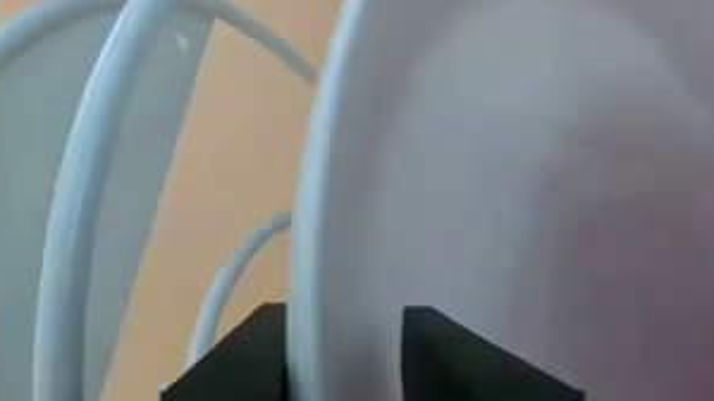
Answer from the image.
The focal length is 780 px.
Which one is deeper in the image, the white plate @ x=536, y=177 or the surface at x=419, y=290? white plate @ x=536, y=177
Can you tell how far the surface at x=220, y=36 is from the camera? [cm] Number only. 54.8
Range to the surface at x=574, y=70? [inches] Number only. 6.9
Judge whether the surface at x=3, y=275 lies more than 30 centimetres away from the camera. No.
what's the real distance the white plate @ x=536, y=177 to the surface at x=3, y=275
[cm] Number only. 11.1
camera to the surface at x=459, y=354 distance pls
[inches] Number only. 3.5
